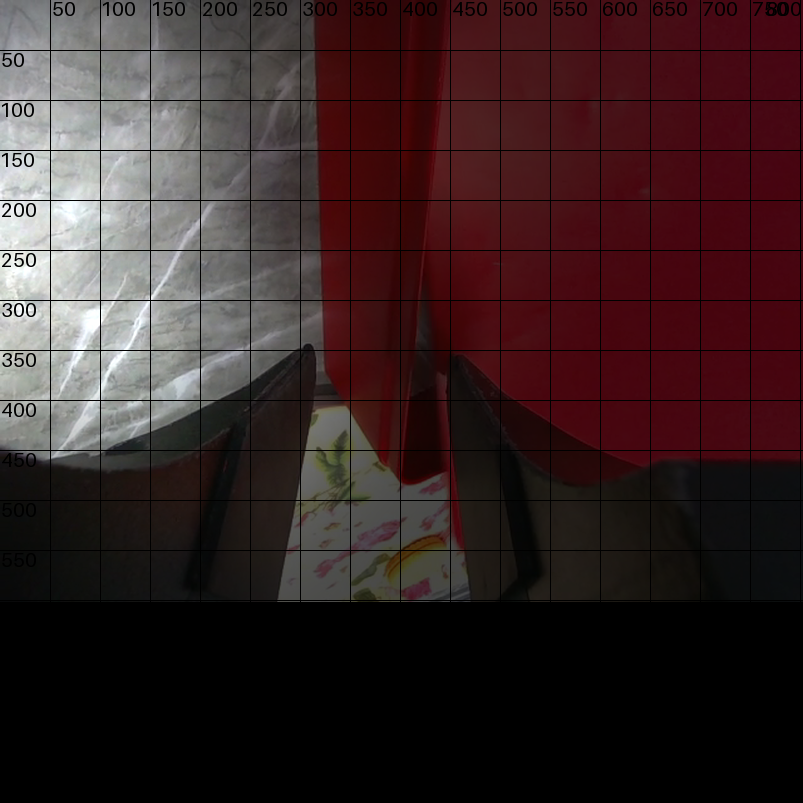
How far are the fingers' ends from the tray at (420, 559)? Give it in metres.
Looks like 0.263m.

